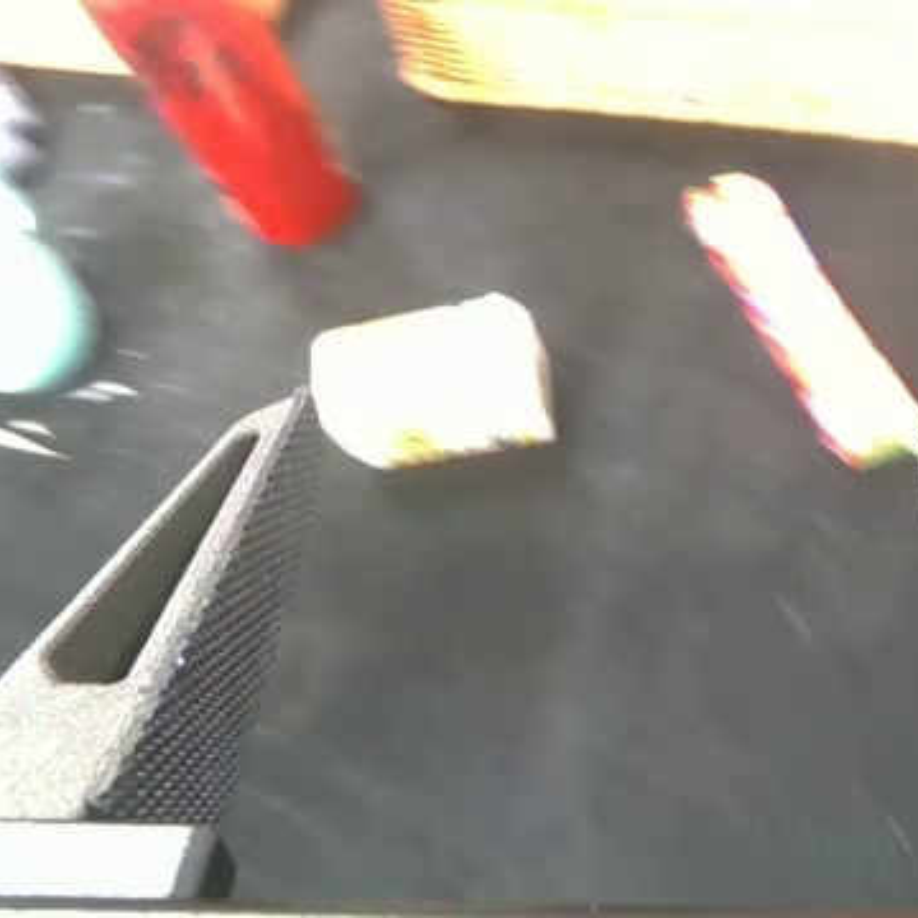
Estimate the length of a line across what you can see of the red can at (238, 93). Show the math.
Real size ≈ 5.7 cm
Endpoints: (176, 140), (287, 58)
Size in pixels = √((287 − 176)² + (140 − 58)²) = 138 px
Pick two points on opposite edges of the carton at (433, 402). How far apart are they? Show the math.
Real size ≈ 5.9 cm
Endpoints: (418, 312), (443, 460)
Size in pixels = √((443 − 418)² + (460 − 312)²) = 150 px
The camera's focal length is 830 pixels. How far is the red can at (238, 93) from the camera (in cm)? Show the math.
Distance from the camera = focal length × real size / size in pixels = 830 × 5.7 / 138 = 34.3 cm
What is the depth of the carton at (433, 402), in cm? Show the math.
Distance from the camera = focal length × real size / size in pixels = 830 × 5.9 / 150 = 32.6 cm
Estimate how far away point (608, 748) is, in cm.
28.8
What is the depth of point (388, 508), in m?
0.340
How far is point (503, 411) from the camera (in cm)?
31.5
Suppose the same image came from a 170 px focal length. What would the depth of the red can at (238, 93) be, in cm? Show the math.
Distance from the camera = focal length × real size / size in pixels = 170 × 5.7 / 138 = 7.0 cm
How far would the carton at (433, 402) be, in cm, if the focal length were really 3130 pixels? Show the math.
Distance from the camera = focal length × real size / size in pixels = 3130 × 5.9 / 150 = 123.1 cm
